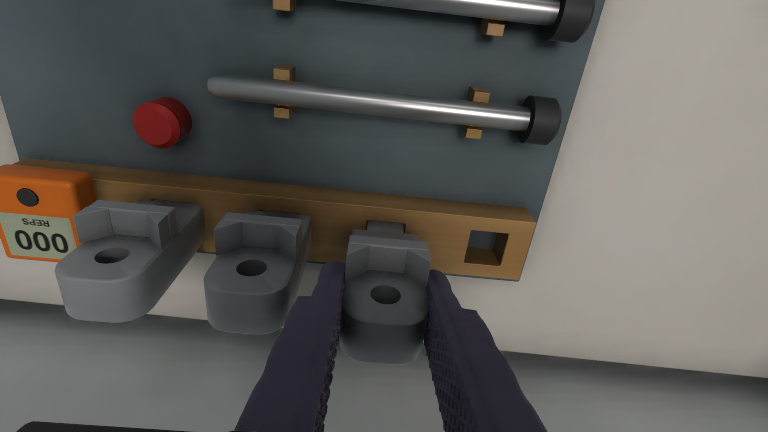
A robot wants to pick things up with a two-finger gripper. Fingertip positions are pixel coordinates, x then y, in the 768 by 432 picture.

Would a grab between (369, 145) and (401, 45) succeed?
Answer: Yes

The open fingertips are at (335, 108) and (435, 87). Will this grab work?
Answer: No

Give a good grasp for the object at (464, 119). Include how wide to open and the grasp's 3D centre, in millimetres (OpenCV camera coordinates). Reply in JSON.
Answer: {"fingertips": [[381, 130], [387, 64]], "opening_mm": 34, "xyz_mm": [0, -62, 221]}

